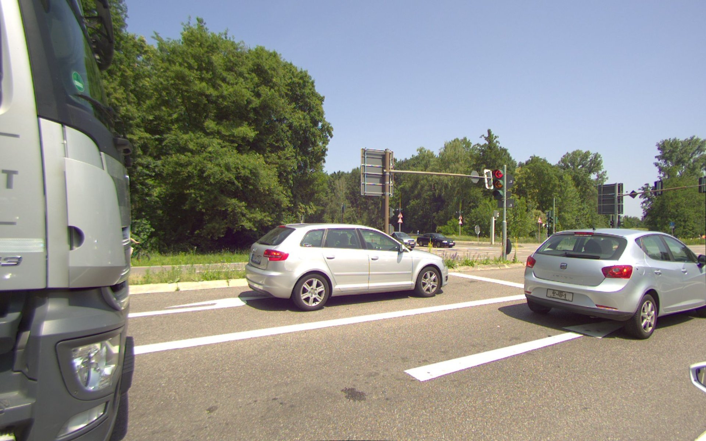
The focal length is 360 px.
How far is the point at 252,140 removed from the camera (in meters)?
27.2

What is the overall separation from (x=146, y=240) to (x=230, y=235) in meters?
7.79

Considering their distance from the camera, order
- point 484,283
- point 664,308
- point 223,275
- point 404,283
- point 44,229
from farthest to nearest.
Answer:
point 484,283, point 223,275, point 404,283, point 664,308, point 44,229

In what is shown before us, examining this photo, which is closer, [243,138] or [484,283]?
[484,283]

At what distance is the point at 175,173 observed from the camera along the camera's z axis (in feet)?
66.6

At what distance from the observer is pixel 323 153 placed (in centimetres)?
3308

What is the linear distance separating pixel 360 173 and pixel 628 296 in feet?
63.2

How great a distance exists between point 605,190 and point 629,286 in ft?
136

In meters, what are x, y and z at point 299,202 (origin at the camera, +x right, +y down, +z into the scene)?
(-5.14, -1.84, 33.22)

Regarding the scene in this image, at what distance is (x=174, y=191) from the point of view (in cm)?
2481

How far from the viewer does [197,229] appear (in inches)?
993

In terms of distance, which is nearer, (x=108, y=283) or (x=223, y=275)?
(x=108, y=283)

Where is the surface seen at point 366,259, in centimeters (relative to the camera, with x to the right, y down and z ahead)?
(19, 63, 653)

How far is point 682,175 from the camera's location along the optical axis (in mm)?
77563

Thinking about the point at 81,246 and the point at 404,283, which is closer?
the point at 81,246

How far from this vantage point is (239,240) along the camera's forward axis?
30.1 m

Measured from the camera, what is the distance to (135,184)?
78.1ft

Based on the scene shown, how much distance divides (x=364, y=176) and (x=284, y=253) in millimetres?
17846

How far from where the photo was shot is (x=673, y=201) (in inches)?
3077

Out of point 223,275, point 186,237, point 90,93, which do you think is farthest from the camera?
point 186,237

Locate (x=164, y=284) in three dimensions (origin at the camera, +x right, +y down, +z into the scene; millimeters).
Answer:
(-3864, 1183, 7314)

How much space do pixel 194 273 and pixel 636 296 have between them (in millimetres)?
8043

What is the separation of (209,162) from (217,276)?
13.2 meters
